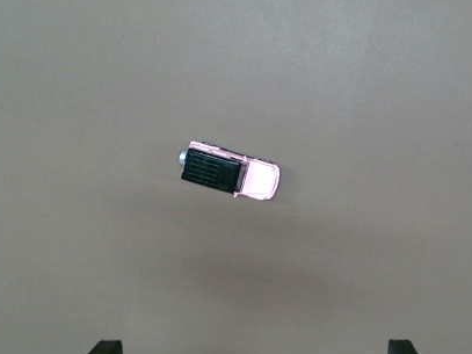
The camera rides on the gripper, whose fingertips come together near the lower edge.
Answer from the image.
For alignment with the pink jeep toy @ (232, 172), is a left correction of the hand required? Yes
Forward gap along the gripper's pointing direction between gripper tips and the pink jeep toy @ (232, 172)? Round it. The pink jeep toy @ (232, 172) is 41 centimeters ahead.
